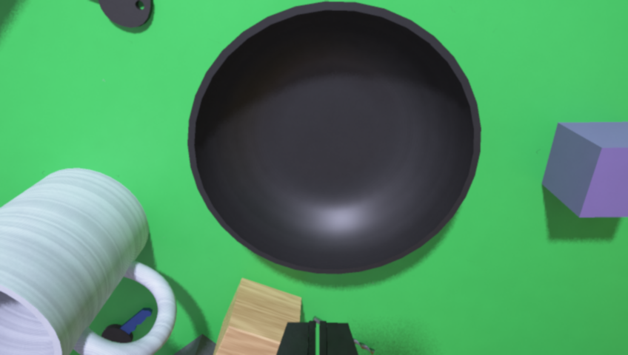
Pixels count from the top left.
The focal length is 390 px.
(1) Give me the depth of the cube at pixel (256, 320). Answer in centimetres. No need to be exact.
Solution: Close to 22 centimetres.
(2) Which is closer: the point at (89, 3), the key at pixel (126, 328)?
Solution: The point at (89, 3) sits closer.
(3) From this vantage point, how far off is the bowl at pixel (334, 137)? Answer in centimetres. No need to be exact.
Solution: The depth is 20 centimetres.
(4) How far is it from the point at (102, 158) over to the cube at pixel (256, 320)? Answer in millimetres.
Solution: 126 millimetres
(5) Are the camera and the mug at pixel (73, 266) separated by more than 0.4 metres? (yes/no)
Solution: No
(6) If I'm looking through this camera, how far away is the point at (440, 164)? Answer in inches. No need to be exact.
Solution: The camera is 7 inches from the point at (440, 164).
